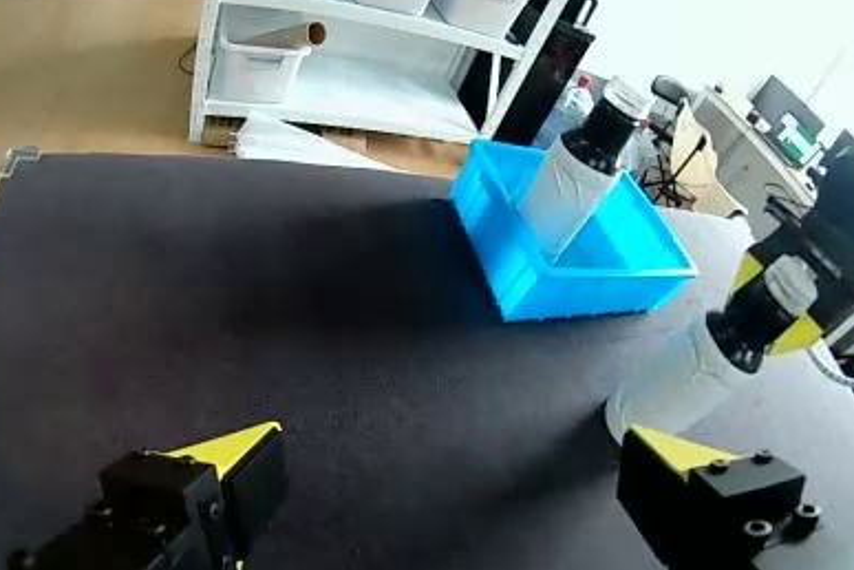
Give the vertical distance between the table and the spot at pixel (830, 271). It's 207 millimetres up.
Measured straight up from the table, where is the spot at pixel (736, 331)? Its height is 138 millimetres.
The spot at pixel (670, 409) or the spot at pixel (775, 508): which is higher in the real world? It's the spot at pixel (775, 508).
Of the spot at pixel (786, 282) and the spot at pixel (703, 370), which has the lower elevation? The spot at pixel (703, 370) is lower.
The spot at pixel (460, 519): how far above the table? Its height is 0 millimetres.
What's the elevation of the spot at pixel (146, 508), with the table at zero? Its height is 193 millimetres.
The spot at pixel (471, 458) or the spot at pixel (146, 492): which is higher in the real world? The spot at pixel (146, 492) is higher.
